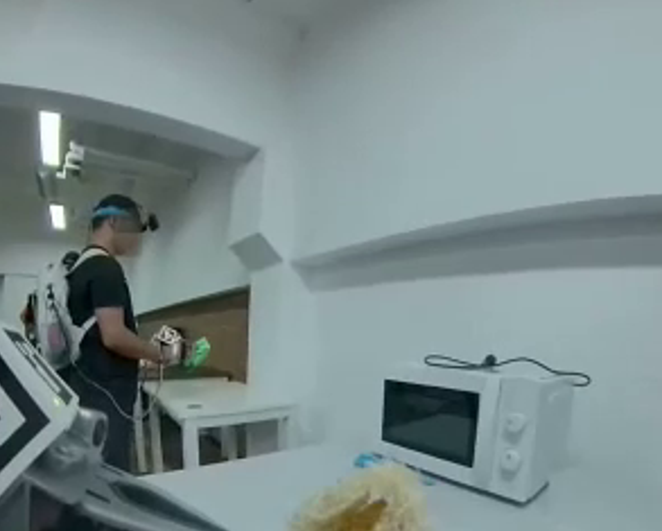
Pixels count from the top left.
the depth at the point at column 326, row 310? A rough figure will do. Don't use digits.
One hundred seventy-seven centimetres
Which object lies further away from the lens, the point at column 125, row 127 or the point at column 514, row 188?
The point at column 125, row 127
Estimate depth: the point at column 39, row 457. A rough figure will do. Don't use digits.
Eleven centimetres
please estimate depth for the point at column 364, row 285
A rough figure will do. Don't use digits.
One hundred sixty centimetres
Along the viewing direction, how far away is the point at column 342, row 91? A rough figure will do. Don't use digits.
One hundred seventy-seven centimetres
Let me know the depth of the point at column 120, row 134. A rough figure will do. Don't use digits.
Three hundred thirty-eight centimetres
